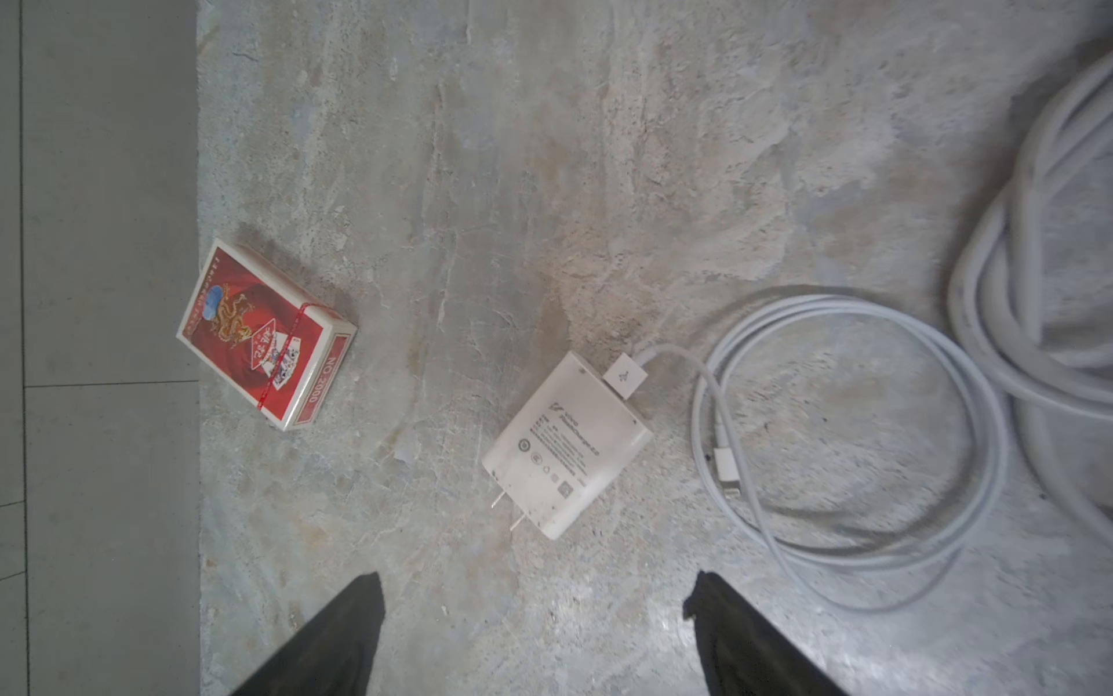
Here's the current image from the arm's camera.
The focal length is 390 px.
Prompt: Which is nearer in depth, the white adapter or the red card pack?
a. the red card pack
b. the white adapter
Response: b

Prompt: How wide does the hand have to open to take the white adapter?
a. 5.9 cm
b. 2.8 cm
Response: a

Prompt: How distant is the red card pack @ (x=266, y=334) from the white adapter @ (x=568, y=445)?
a. 16.2 cm
b. 30.4 cm
c. 8.6 cm
Response: a

